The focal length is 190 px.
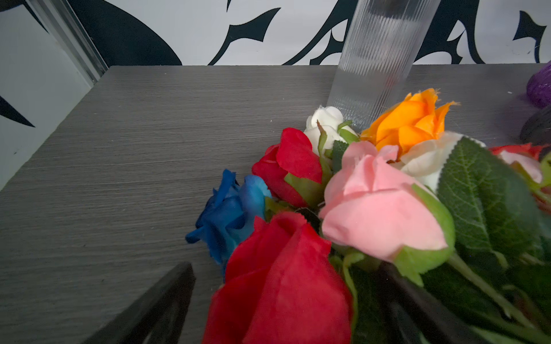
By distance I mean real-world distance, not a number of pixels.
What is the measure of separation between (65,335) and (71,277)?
0.04 m

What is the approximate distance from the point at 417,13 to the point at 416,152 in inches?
5.84

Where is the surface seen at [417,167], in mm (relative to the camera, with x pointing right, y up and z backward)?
(78, -2, -112)

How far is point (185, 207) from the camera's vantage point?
186 mm

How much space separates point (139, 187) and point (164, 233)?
0.212 ft

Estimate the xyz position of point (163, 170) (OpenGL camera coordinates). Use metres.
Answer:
(-0.133, -0.006, -0.214)

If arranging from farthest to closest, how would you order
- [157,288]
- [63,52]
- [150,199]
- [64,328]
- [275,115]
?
[63,52]
[275,115]
[150,199]
[64,328]
[157,288]

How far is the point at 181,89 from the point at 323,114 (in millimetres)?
251

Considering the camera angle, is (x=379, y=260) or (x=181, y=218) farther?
(x=181, y=218)

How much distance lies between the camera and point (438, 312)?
0.06 meters

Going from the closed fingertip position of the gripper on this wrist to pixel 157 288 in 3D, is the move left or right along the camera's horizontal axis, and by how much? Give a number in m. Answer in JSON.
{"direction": "left", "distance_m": 0.047}

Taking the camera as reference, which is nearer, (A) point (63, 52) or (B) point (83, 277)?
(B) point (83, 277)

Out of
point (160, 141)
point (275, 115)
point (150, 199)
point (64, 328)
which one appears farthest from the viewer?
point (275, 115)

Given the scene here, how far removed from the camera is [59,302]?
134 mm

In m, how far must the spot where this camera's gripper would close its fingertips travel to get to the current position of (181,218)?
0.13

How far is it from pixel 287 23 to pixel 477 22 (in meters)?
0.40

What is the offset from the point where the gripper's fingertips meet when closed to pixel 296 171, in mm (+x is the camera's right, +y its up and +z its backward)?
(10, 47, -39)

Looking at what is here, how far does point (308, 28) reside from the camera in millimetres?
375

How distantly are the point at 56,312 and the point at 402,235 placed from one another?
0.22 m

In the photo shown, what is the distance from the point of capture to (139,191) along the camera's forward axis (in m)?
0.20

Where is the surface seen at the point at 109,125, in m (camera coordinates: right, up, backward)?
(-0.231, 0.048, -0.256)

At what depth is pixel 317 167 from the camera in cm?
13.6

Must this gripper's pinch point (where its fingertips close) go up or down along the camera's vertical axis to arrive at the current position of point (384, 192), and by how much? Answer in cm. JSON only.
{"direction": "up", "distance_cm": 4.0}

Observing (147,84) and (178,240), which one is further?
(147,84)

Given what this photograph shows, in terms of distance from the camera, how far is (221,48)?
38.0 centimetres

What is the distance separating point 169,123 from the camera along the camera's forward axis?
0.26 metres

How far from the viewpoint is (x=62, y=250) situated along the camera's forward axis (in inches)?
6.16
